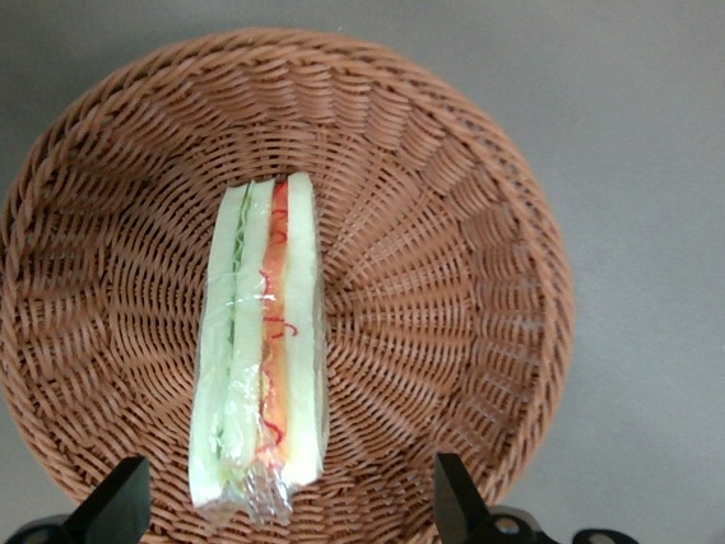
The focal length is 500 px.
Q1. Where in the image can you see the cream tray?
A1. not in the image

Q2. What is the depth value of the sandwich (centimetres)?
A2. approx. 20.4 cm

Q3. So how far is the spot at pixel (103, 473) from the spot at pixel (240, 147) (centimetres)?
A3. approx. 19.7 cm

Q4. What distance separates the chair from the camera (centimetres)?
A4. can't see any chair

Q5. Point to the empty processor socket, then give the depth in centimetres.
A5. can't see any empty processor socket

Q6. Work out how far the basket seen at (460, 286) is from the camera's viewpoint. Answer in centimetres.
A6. approx. 28.5 cm

